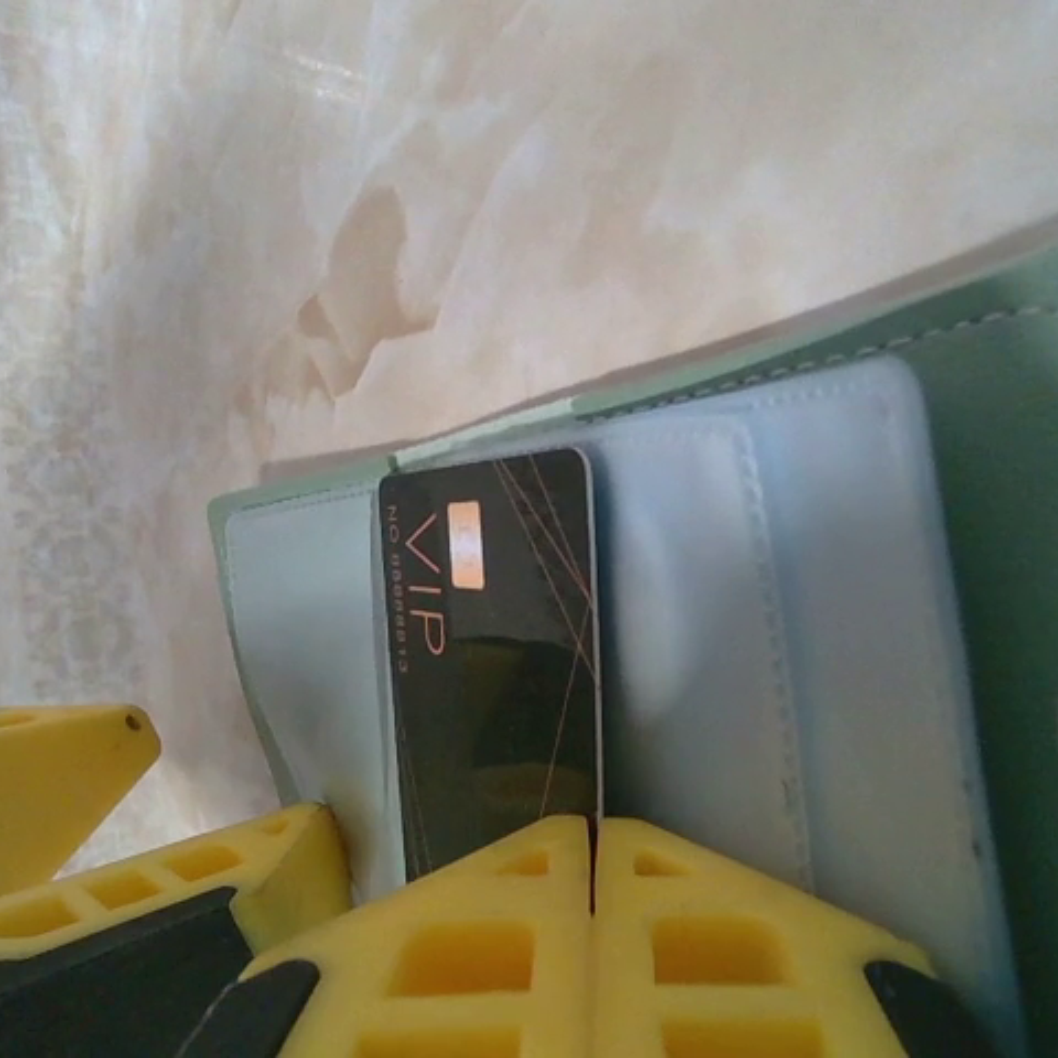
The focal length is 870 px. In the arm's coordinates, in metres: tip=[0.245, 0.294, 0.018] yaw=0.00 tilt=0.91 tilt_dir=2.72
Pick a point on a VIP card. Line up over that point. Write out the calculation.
VIP card: pixel (503, 662)
Spot straight below the gripper: (659, 839)
Error right in the picture ~ -0.021 m
Error up in the picture ~ 0.018 m
Picture right, in the arm's axes = (cos(yaw), sin(yaw)) = (cos(0.00), sin(0.00)) = (1.000, 0.000)
Picture up, in the arm's axes = (-sin(yaw), cos(yaw)) = (0.000, 1.000)
Move = error right * picture right + error up * picture up = -0.021 * (1.000, 0.000) + 0.018 * (0.000, 1.000) = (-0.021, 0.018) m
Target = tip + move = (0.245, 0.294) + (-0.021, 0.018) = (0.224, 0.312) m
Length of the move = sqrt((-0.021)**2 + 0.018**2) = 0.028 m
Already lined up (within 0.02 m)? 0.028 >= 0.02, so no
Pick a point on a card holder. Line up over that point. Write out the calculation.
Card holder: pixel (1032, 505)
Spot straight below the gripper: (659, 839)
Error right in the picture ~ 0.040 m
Error up in the picture ~ 0.041 m
Picture right, in the arm's axes = (cos(yaw), sin(yaw)) = (cos(0.00), sin(0.00)) = (1.000, 0.000)
Picture up, in the arm's axes = (-sin(yaw), cos(yaw)) = (0.000, 1.000)
Move = error right * picture right + error up * picture up = 0.040 * (1.000, 0.000) + 0.041 * (0.000, 1.000) = (0.040, 0.041) m
Target = tip + move = (0.245, 0.294) + (0.040, 0.041) = (0.285, 0.335) m
Length of the move = sqrt(0.040**2 + 0.041**2) = 0.057 m
Already lined up (within 0.02 m)? 0.057 >= 0.02, so no
